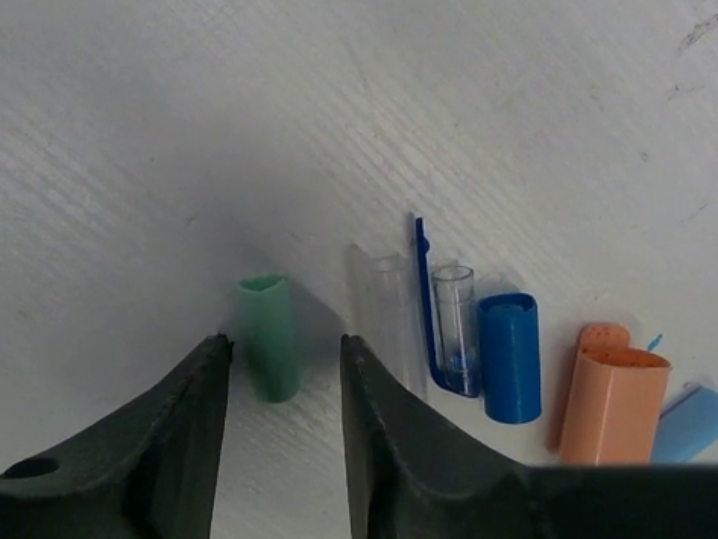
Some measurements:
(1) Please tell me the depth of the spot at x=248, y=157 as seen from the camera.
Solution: The spot at x=248, y=157 has a depth from the camera of 13.8 cm.
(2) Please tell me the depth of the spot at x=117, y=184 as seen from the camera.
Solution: The spot at x=117, y=184 has a depth from the camera of 13.4 cm.
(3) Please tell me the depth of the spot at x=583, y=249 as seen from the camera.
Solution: The spot at x=583, y=249 has a depth from the camera of 16.1 cm.
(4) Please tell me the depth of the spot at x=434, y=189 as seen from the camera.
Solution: The spot at x=434, y=189 has a depth from the camera of 14.9 cm.
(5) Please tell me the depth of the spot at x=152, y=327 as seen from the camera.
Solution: The spot at x=152, y=327 has a depth from the camera of 14.5 cm.
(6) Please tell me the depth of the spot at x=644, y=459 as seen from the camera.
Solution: The spot at x=644, y=459 has a depth from the camera of 16.1 cm.
